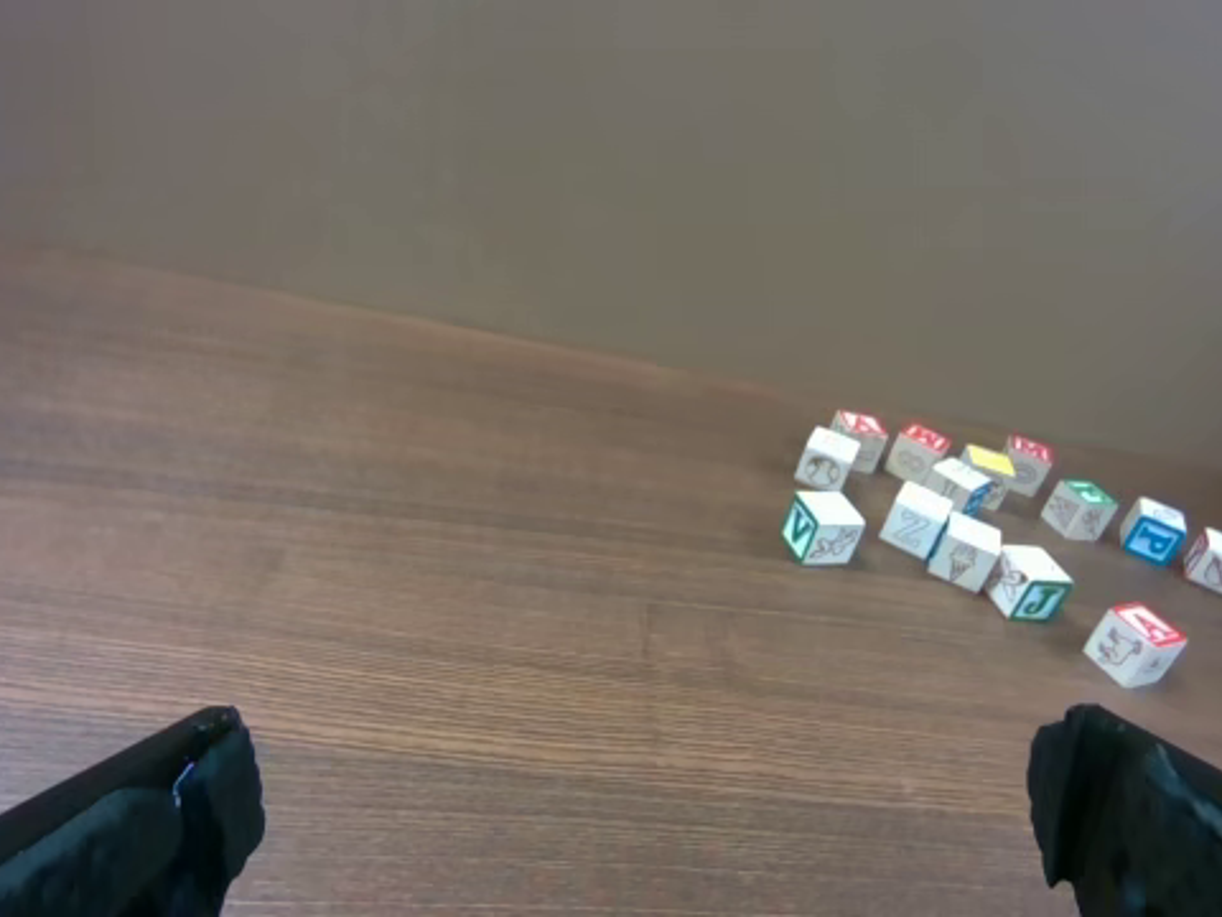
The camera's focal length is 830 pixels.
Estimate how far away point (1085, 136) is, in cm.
57.2
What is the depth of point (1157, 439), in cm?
71.5
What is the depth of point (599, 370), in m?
0.60
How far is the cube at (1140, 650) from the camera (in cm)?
41.0
